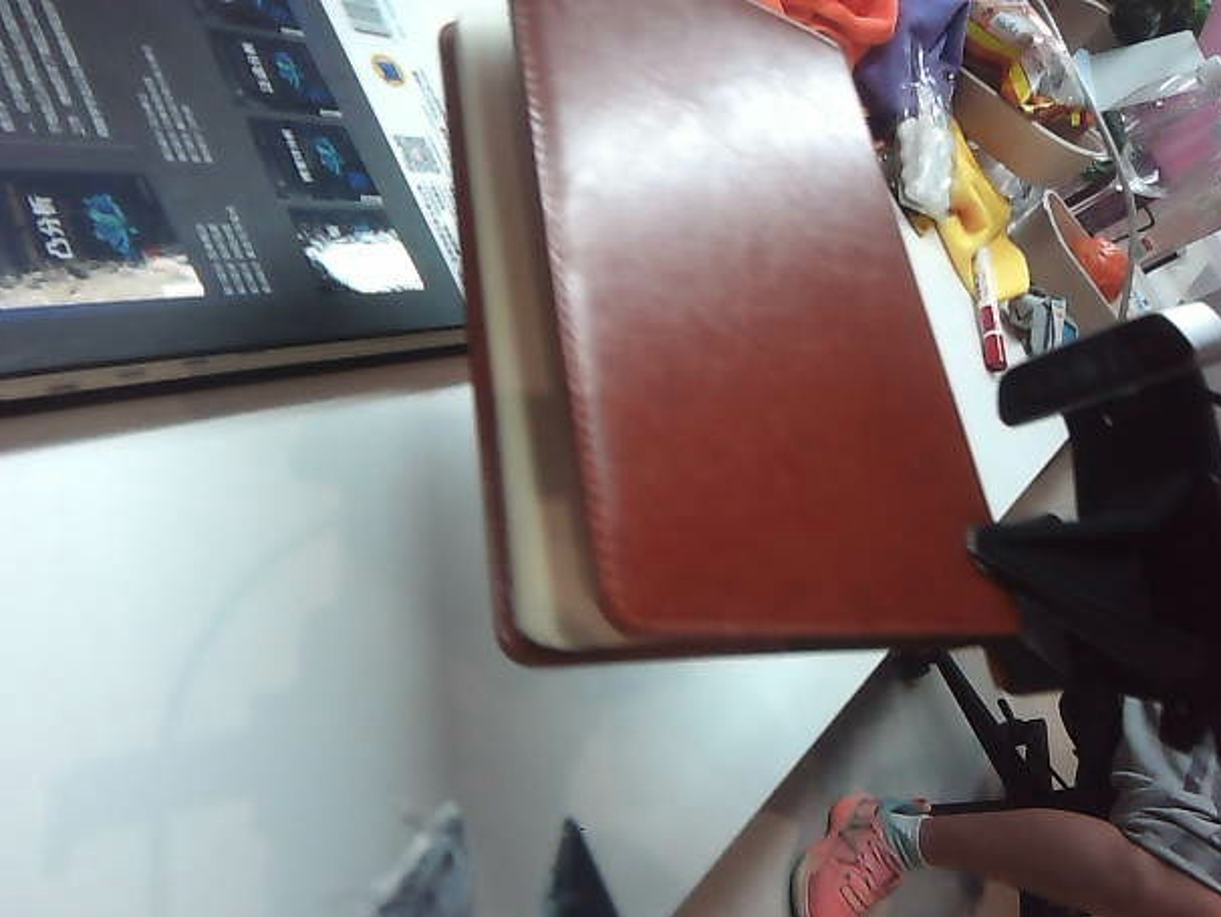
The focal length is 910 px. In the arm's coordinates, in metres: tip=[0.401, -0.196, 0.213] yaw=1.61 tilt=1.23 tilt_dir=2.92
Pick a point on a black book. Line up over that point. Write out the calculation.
Black book: at (158, 180)
Spot straight below the gripper: below the picture
Error right in the picture ≈ -0.060 m
Error up in the picture ≈ 0.215 m
Picture right, in the arm's axes = (cos(yaw), sin(yaw)) = (cos(1.61), sin(1.61)) = (-0.039, 0.999)
Picture up, in the arm's axes = (-sin(yaw), cos(yaw)) = (-0.999, -0.039)
Move = error right · picture right + error up · picture up = -0.060 · (-0.039, 0.999) + 0.215 · (-0.999, -0.039) = (-0.212, -0.068) m
Goal = tip + move = (0.401, -0.196) + (-0.212, -0.068) = (0.189, -0.264) m
Length of the move = √((-0.212)² + (-0.068)²) = 0.223 m
Lined up already (within 0.02 m)? 0.223 ≥ 0.02, so no
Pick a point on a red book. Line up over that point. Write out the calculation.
Red book: at (742, 303)
Spot straight below the gripper: below the picture
Error right in the picture ≈ 0.074 m
Error up in the picture ≈ 0.155 m
Picture right, in the arm's axes = (cos(yaw), sin(yaw)) = (cos(1.61), sin(1.61)) = (-0.039, 0.999)
Picture up, in the arm's axes = (-sin(yaw), cos(yaw)) = (-0.999, -0.039)
Move = error right · picture right + error up · picture up = 0.074 · (-0.039, 0.999) + 0.155 · (-0.999, -0.039) = (-0.158, 0.068) m
Goal = tip + move = (0.401, -0.196) + (-0.158, 0.068) = (0.243, -0.128) m
Length of the move = √((-0.158)² + 0.068²) = 0.172 m
Lined up already (within 0.02 m)? 0.172 ≥ 0.02, so no
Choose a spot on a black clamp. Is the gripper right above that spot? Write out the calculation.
Black clamp: at (1117, 567)
Spot straight below the gripper: below the picture
Error right in the picture ≈ 0.222 m
Error up in the picture ≈ 0.127 m
Picture right, in the arm's axes = (cos(yaw), sin(yaw)) = (cos(1.61), sin(1.61)) = (-0.039, 0.999)
Picture up, in the arm's axes = (-sin(yaw), cos(yaw)) = (-0.999, -0.039)
Move = error right · picture right + error up · picture up = 0.222 · (-0.039, 0.999) + 0.127 · (-0.999, -0.039) = (-0.136, 0.217) m
Goal = tip + move = (0.401, -0.196) + (-0.136, 0.217) = (0.265, 0.021) m
Length of the move = √((-0.136)² + 0.217²) = 0.256 m
Lined up (within 0.02 m)? 0.256 ≥ 0.02, so no
